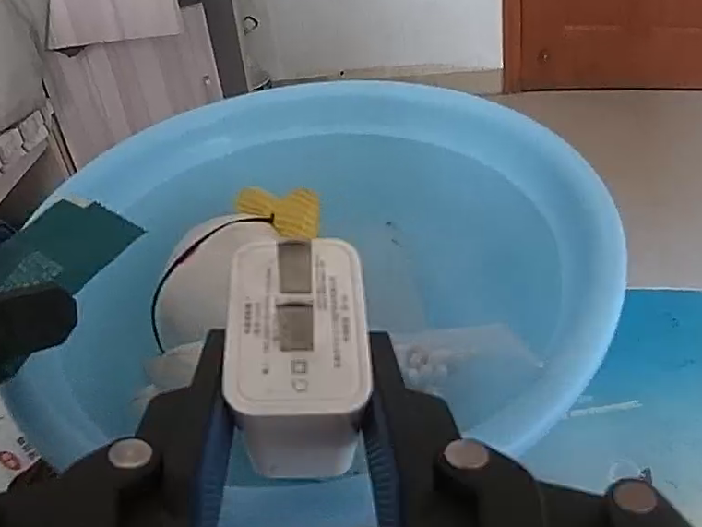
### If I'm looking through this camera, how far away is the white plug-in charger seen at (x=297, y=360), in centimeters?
10.0 cm.

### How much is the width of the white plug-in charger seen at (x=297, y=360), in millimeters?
Something like 27 mm.

